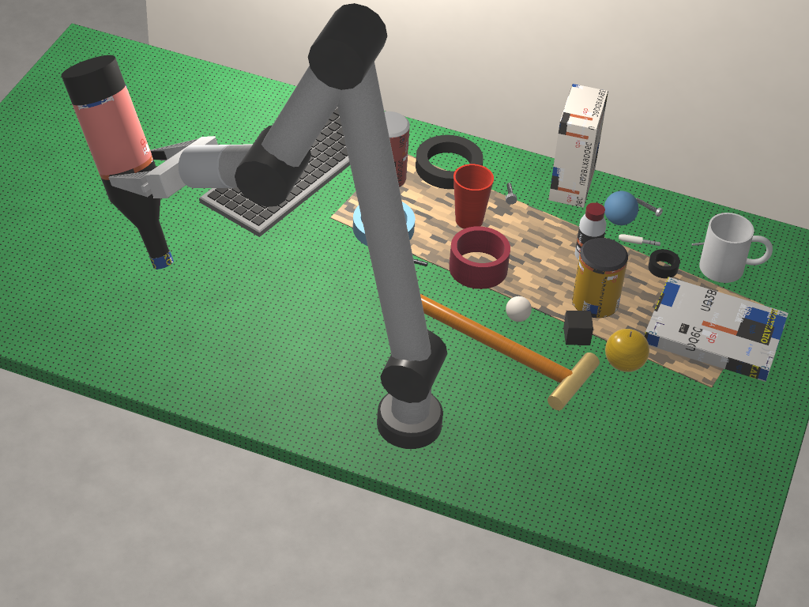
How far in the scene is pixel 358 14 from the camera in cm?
206.9

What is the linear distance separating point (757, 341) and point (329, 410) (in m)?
0.67

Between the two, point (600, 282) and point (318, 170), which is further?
point (318, 170)

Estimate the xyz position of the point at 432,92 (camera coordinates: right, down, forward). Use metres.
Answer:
(0.055, -0.412, 3.364)

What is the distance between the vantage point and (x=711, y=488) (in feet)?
8.07

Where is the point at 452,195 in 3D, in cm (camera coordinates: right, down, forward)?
(8.0, -18.0, 287.8)

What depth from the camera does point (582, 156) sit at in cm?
280.0

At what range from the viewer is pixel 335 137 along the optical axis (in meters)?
2.95

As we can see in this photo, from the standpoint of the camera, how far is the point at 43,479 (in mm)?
3267

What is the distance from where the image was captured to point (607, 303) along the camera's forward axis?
2.66 metres

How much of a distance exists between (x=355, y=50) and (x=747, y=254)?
0.96 metres

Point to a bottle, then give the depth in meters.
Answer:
[591, 225], 2.725 meters

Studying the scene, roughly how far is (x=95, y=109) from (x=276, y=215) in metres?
0.57

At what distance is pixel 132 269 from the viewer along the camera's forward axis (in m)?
2.72

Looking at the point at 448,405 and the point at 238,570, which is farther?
the point at 238,570

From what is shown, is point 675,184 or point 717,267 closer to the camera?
point 717,267

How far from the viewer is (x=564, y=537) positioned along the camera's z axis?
238.7 centimetres

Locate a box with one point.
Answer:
[577, 145]

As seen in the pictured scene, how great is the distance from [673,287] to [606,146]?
2.126 feet
